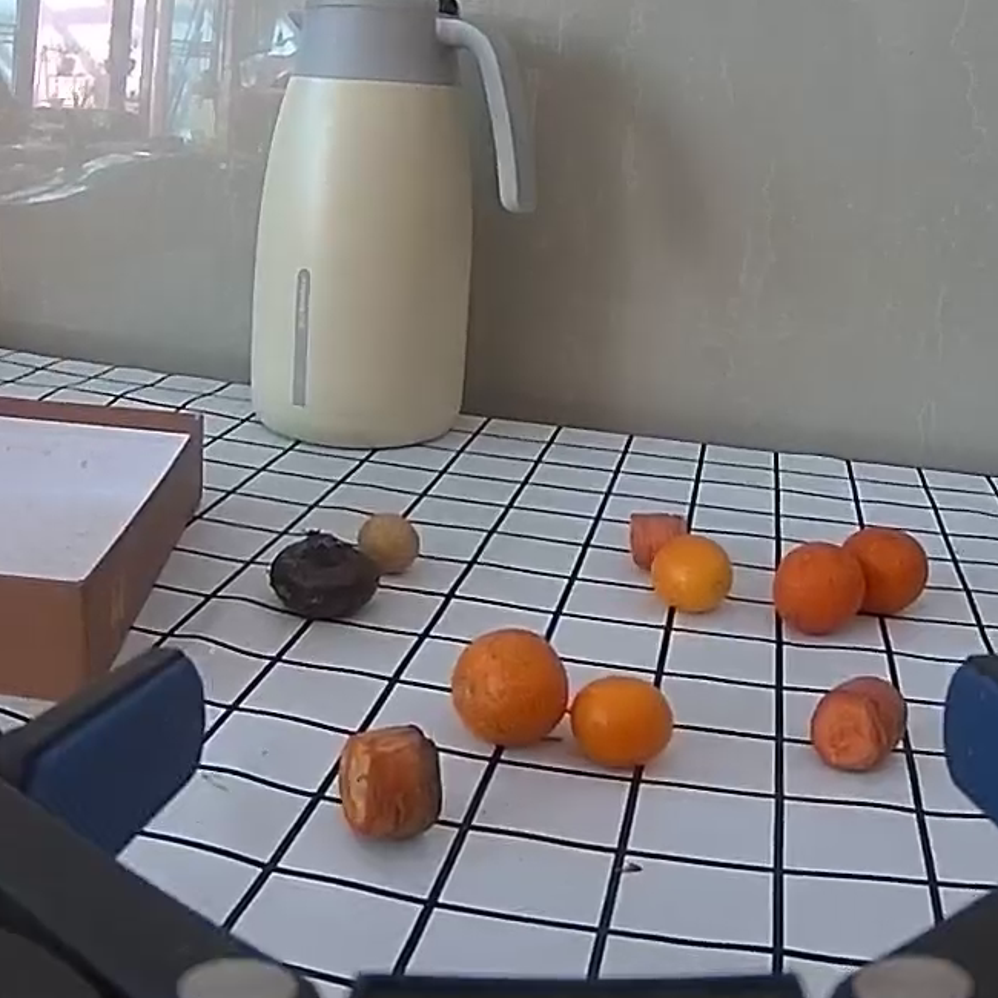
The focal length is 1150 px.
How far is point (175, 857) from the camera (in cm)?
29.8
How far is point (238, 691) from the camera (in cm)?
39.7
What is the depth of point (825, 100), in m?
0.73
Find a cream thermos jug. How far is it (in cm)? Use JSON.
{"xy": [363, 226], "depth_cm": 65.1}
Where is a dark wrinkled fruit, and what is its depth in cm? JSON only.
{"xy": [320, 579], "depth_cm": 45.6}
